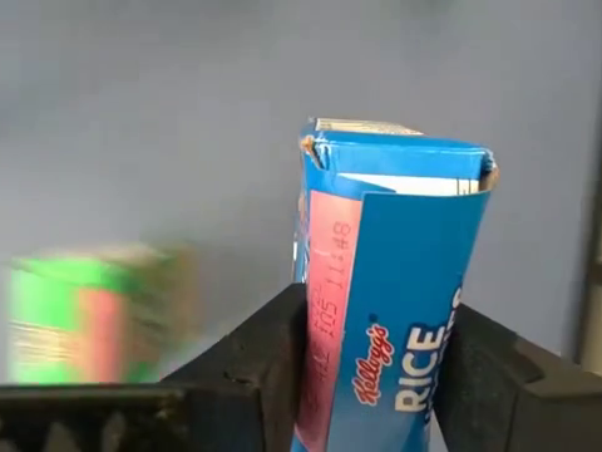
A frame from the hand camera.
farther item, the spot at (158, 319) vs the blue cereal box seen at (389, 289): spot at (158, 319)
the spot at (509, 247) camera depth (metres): 0.313
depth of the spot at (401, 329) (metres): 0.072
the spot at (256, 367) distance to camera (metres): 0.063
